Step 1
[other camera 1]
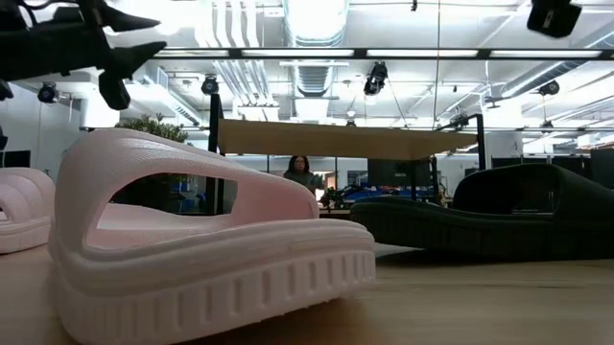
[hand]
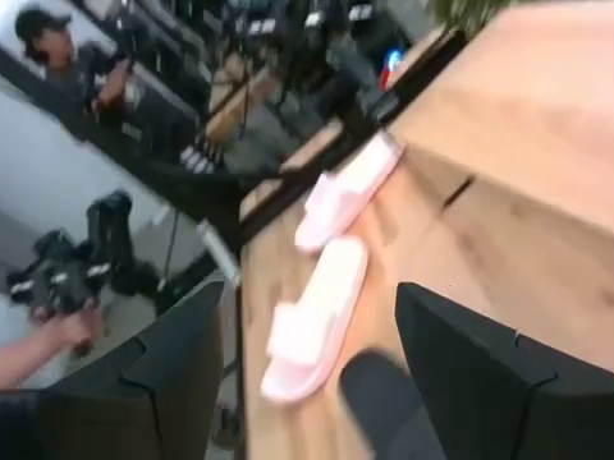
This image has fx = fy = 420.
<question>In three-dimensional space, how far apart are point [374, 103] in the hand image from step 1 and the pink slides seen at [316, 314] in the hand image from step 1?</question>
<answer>approx. 0.44 m</answer>
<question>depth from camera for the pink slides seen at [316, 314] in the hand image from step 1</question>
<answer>approx. 0.53 m</answer>
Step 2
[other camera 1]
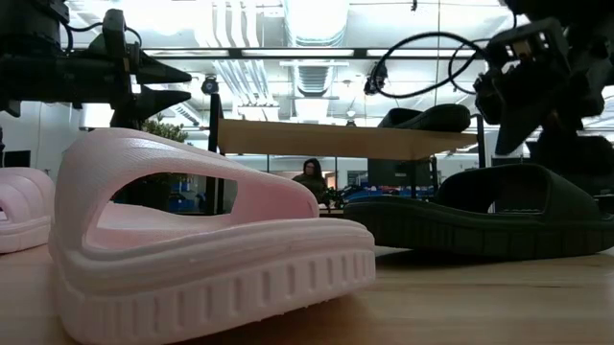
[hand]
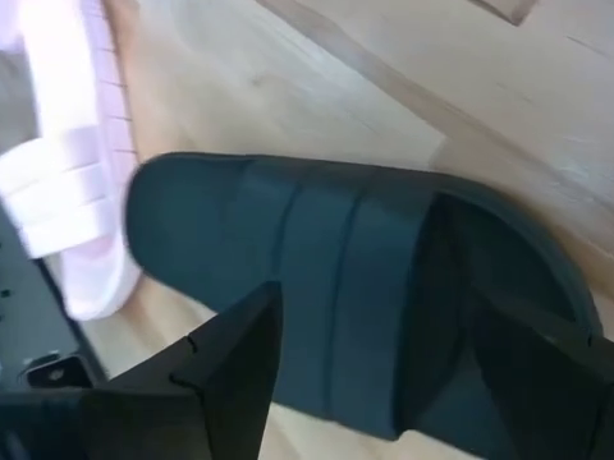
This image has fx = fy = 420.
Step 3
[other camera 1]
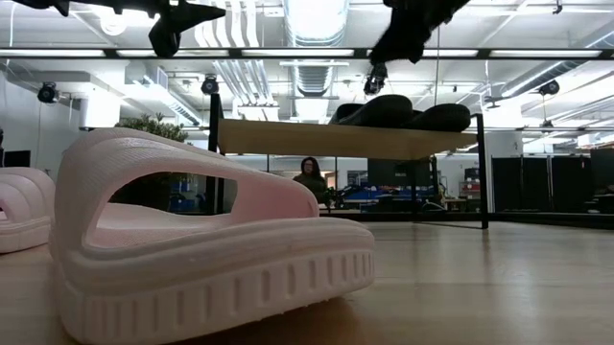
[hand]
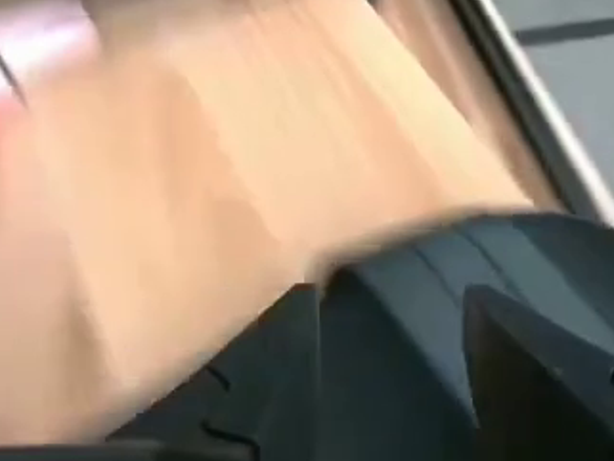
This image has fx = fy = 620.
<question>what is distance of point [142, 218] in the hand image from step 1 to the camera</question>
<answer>approx. 4.46 m</answer>
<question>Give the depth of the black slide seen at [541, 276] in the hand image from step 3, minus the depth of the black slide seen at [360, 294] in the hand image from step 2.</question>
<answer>0.08 m</answer>
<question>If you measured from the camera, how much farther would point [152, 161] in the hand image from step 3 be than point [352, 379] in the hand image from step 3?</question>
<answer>approx. 0.10 m</answer>
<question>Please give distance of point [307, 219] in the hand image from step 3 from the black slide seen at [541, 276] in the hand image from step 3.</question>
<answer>approx. 0.11 m</answer>
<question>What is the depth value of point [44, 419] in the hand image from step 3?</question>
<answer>approx. 0.38 m</answer>
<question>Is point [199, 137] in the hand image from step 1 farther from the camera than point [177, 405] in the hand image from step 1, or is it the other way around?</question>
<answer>point [199, 137] in the hand image from step 1</answer>
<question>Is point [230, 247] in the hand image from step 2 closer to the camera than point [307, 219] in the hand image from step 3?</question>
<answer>yep</answer>
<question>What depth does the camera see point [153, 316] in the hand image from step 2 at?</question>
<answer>approx. 0.31 m</answer>
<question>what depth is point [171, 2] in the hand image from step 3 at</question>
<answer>approx. 0.58 m</answer>
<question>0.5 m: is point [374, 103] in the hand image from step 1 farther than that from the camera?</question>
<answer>yep</answer>
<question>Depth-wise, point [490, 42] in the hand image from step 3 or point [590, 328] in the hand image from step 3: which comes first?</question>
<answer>point [590, 328] in the hand image from step 3</answer>
